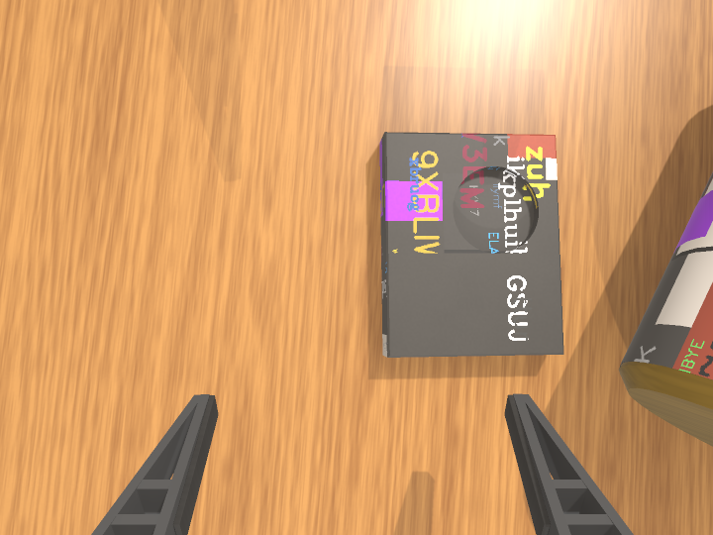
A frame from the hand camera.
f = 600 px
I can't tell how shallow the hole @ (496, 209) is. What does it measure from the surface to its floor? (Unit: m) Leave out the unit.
0.004
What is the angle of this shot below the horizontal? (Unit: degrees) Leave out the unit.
83
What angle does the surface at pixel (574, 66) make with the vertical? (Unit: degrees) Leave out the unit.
90
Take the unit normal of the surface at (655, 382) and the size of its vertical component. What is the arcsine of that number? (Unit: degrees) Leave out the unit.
3
